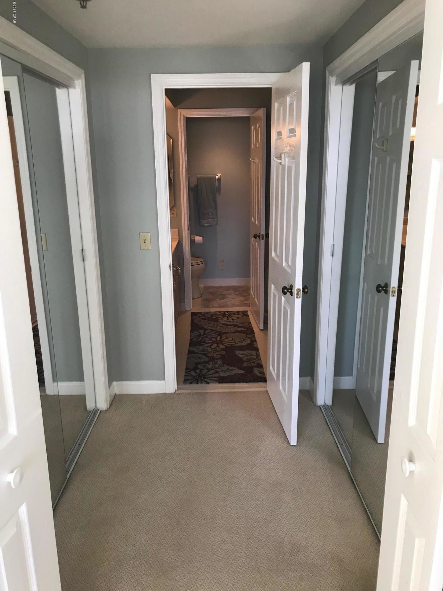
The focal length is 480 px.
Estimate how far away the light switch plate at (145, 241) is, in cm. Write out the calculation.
Endpoints: (144, 232), (145, 250)
Actual span ≈ 11.8 cm
Apparent span = √((145 - 144)² + (250 - 232)²) = 18 px
Depth = focal length × actual span / apparent span = 480 × 11.8 / 18 = 314.7 cm
